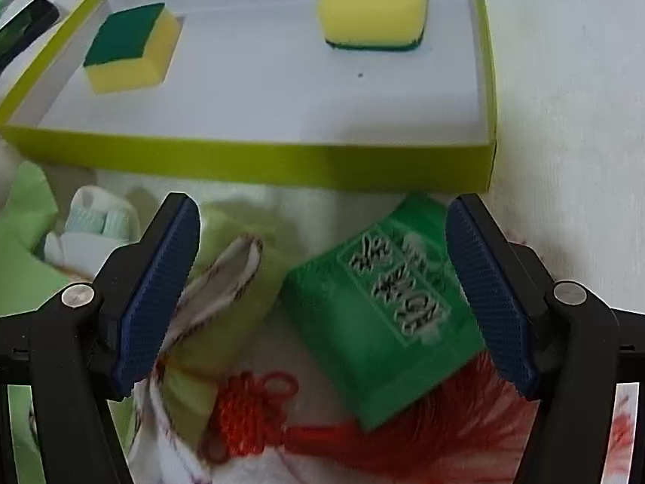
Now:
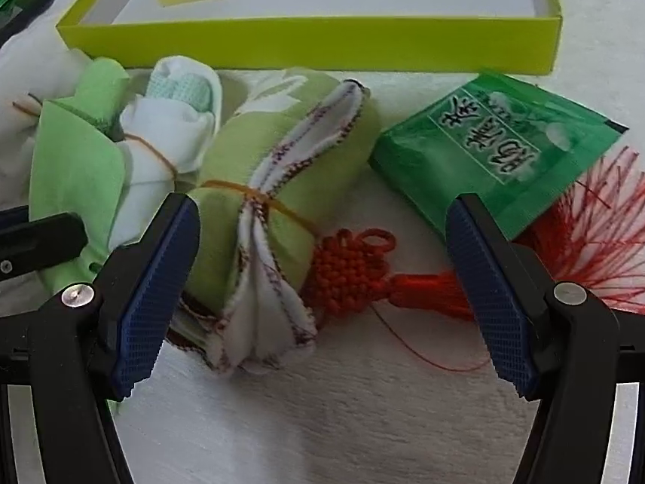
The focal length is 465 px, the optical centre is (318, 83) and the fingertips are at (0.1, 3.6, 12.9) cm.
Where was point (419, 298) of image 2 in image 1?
[315, 449]
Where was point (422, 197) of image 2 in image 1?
[323, 351]
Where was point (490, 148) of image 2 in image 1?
[397, 301]
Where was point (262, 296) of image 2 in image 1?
[161, 446]
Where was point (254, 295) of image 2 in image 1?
[154, 444]
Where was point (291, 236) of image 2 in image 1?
[190, 389]
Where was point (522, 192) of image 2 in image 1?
[424, 356]
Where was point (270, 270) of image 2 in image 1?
[165, 427]
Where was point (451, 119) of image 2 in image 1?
[361, 262]
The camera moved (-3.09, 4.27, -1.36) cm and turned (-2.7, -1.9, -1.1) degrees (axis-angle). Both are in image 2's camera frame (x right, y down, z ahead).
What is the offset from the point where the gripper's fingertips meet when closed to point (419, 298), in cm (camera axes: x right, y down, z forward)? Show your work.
Match in image 1: (315, 449)
Lens distortion: too large to triangulate
Depth ≈ 13.1 cm
Right of the camera ≈ 3.1 cm
Down from the camera ≈ 6.7 cm
From the fingertips = (right, down, depth) - fingertips = (3.1, 6.7, 13.1) - (0.1, 3.6, 12.9) = (3.0, 3.1, 0.2) cm
Between the fingers? no
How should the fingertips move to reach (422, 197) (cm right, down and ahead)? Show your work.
Match in image 1: (323, 351)
Lens distortion: too large to triangulate
Depth ≈ 15.2 cm
Right of the camera ≈ 3.5 cm
Down from the camera ≈ 3.9 cm
From the fingertips = (right, down, depth) - fingertips = (3.5, 3.9, 15.2) - (0.1, 3.6, 12.9) = (3.4, 0.3, 2.3) cm
Between the fingers? no
